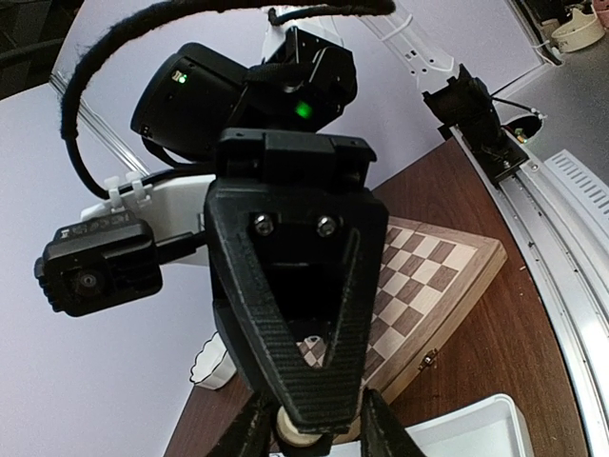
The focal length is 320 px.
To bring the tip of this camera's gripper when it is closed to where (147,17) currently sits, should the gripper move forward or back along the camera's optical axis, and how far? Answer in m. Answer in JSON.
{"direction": "back", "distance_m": 0.027}

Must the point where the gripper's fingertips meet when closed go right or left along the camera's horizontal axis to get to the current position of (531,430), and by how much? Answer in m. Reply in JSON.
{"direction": "right", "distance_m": 0.162}

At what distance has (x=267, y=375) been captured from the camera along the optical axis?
0.261ft

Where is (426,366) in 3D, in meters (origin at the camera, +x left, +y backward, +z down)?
(-0.115, -0.292, 0.129)

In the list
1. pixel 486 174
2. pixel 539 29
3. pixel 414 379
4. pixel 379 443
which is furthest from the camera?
pixel 539 29

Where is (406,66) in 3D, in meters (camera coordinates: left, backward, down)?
(-0.129, -0.387, -0.238)

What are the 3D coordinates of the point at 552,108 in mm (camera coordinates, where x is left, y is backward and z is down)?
(-396, -398, -216)

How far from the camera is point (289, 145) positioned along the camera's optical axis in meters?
0.111

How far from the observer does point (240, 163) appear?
114 millimetres

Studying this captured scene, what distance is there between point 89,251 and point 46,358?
0.636 m

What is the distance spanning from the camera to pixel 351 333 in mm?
88

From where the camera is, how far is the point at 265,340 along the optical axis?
8.1 centimetres

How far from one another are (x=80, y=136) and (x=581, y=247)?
115.1 centimetres

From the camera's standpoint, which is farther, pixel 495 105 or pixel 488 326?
pixel 495 105

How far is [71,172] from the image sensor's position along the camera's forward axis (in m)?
0.704

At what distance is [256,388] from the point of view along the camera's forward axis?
10.6 centimetres

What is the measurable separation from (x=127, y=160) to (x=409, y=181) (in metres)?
0.813

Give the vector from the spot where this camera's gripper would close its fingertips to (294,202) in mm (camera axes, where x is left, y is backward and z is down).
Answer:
(7, -13, -65)

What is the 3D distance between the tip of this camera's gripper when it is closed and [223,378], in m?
0.530

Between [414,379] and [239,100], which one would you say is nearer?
[239,100]

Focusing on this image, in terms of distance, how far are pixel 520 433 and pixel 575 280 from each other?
156 mm

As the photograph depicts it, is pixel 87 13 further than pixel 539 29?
Yes

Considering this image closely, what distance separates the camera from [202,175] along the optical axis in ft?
0.447

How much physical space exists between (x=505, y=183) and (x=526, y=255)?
14.4 centimetres

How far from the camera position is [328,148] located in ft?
0.374

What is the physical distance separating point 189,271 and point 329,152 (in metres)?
0.841

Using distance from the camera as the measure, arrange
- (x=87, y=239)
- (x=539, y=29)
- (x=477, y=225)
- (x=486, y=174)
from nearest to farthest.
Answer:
(x=87, y=239) → (x=477, y=225) → (x=486, y=174) → (x=539, y=29)
